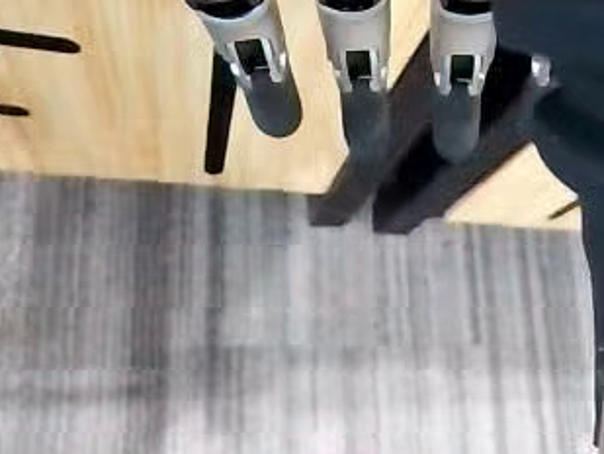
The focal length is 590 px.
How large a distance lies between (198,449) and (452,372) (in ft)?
0.988

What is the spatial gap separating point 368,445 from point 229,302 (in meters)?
0.226

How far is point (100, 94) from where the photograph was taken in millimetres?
467

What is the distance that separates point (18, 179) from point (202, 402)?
29.7 cm

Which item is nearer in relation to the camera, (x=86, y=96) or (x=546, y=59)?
(x=546, y=59)

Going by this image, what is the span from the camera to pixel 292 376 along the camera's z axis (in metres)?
0.670

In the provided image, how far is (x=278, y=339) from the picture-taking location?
0.680 meters

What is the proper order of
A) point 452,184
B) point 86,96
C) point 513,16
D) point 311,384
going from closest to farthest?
point 513,16 → point 86,96 → point 452,184 → point 311,384

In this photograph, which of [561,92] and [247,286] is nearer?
[561,92]

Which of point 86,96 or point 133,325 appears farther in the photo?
point 133,325

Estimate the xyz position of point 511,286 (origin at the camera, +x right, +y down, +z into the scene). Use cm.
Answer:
(27.4, 7.7, 74.2)

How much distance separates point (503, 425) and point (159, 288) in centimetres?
43.4

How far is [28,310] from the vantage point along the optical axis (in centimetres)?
65.5

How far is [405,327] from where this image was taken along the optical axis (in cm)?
70.5

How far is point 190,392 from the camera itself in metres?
0.650

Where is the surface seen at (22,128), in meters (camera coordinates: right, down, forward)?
(-0.210, -0.073, 0.528)

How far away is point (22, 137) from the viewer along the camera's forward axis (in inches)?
21.45

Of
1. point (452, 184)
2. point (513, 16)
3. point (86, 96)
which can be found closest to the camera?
point (513, 16)

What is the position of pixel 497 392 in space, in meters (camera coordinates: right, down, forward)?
(0.242, 0.207, 0.696)

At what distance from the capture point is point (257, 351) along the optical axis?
0.673m

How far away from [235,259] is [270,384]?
147 millimetres

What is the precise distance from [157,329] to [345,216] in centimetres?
23.7

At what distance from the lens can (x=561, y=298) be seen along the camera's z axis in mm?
748
